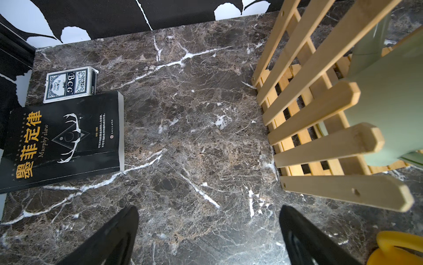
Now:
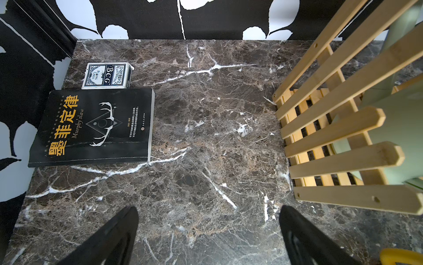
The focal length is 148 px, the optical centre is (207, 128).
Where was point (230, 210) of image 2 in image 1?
[213, 210]
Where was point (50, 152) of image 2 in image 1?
[17, 176]
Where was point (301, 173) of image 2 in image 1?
[286, 162]
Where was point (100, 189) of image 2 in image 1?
[75, 206]
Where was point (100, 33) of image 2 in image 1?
[59, 38]
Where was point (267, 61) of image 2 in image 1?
[243, 40]
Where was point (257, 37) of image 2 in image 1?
[231, 15]
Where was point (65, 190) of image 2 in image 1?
[39, 212]
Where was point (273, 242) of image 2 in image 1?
[261, 238]
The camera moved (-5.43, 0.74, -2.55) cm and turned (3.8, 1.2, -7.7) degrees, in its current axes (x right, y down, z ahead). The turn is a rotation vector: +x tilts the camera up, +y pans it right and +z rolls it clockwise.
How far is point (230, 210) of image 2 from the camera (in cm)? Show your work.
Match in image 1: (213, 210)
Lens distortion: small, but non-square pixels can throw off triangulation
Depth by eye ~ 26.2 cm
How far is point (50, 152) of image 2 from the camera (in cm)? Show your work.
Match in image 1: (17, 176)
Lens distortion: small
With the camera's turn undone = (17, 176) rotated by (-3.8, -1.2, 7.7) degrees = (-1, 161)
Disparity in x = -1 - 50 = -51 px
Pixels from centre = -1 - 207 = -208 px
Depth = (focal length * move right - pixels from centre * move ahead) / disparity = (148 * (-5.43) - (-208) * (-2.55)) / (-51) = (-803.64 - 530.4) / (-51) = -1334.04 / (-51) = 26.2 cm
